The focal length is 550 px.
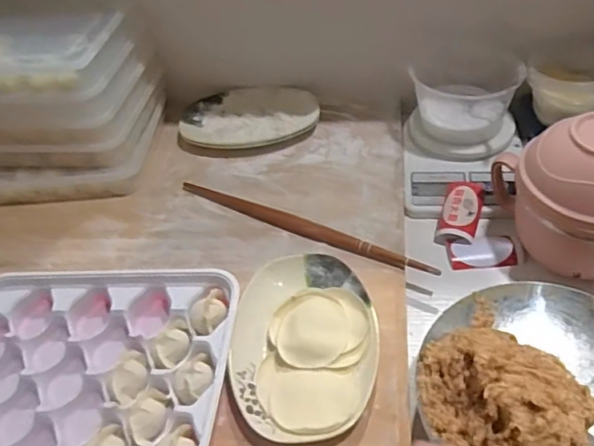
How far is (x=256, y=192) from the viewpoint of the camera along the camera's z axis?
2.304 feet

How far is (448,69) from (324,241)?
0.327m

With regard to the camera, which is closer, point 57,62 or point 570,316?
point 570,316

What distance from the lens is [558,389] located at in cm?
41.7

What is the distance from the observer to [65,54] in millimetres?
621

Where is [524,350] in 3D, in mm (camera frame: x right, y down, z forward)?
(192, 107, 451)

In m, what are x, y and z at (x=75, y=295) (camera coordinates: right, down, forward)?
(-0.227, 0.074, 0.592)

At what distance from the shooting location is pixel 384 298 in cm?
56.2

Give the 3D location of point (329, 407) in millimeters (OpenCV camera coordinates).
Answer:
(30, 158, 478)

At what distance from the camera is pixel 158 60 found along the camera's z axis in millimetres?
803

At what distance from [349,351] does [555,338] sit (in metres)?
0.194

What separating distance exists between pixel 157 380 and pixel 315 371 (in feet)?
0.468

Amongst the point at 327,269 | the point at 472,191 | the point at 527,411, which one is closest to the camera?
the point at 527,411

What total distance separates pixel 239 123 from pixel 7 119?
29.1cm

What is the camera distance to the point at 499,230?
638mm

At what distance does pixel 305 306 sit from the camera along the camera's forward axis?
54.8cm

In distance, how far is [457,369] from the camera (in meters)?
0.457

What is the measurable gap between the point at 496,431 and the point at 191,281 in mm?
320

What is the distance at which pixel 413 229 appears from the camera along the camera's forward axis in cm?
66.6

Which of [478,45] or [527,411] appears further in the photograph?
[478,45]

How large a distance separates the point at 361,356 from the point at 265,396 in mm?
92

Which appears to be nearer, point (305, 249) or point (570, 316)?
point (570, 316)

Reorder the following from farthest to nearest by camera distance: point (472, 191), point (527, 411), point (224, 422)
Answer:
point (472, 191) → point (224, 422) → point (527, 411)
